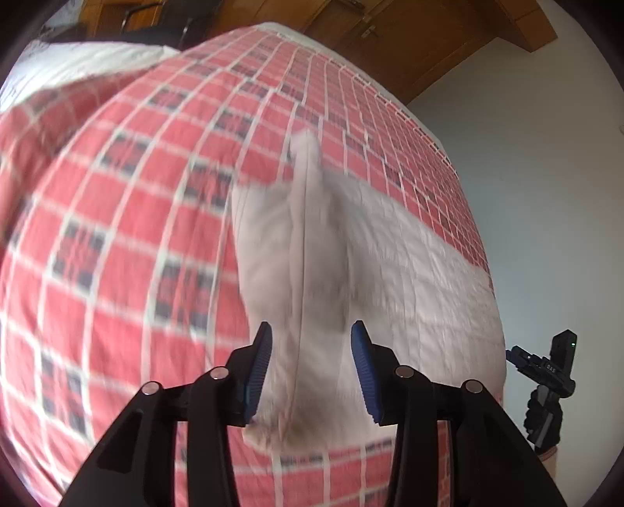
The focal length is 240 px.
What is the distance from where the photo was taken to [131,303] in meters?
0.128

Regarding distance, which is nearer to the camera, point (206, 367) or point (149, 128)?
point (206, 367)

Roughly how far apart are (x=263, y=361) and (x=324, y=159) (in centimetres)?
27.6

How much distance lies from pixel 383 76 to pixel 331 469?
279.7cm

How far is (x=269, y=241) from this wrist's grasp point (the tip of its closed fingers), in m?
0.076

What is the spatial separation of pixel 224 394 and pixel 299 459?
12.0 cm

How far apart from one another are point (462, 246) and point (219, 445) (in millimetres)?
623

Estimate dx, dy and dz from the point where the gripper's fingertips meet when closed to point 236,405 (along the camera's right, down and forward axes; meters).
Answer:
(-0.024, 0.011, -0.066)

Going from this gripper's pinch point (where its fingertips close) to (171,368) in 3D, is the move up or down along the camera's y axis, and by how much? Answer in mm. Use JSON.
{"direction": "down", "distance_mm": 35}

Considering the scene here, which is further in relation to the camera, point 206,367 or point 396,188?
point 396,188

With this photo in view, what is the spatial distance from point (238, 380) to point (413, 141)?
2.502 ft

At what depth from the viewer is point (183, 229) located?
16.9 centimetres

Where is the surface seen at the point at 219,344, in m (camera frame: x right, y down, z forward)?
(-0.066, 0.058, 0.156)

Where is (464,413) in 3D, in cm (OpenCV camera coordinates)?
(4.8, 4.7, 5.3)

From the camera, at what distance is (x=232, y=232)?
7.58 inches

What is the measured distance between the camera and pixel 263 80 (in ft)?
0.990

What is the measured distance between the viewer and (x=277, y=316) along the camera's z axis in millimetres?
160

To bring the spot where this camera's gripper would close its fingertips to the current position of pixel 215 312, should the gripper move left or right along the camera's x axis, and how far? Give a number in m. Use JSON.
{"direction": "left", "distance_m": 0.071}

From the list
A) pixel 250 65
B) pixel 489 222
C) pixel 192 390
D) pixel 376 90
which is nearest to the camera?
pixel 192 390

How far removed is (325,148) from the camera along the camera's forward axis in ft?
1.018

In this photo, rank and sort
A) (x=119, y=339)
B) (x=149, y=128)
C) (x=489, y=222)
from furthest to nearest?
(x=489, y=222), (x=149, y=128), (x=119, y=339)

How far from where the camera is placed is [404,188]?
414mm

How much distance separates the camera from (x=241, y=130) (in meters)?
0.237

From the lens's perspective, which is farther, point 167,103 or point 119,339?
point 167,103

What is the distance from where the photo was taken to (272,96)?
29.4 centimetres

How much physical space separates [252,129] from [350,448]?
0.345 metres

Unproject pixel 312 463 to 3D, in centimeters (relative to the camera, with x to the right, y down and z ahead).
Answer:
(0.0, 15.0, 13.3)
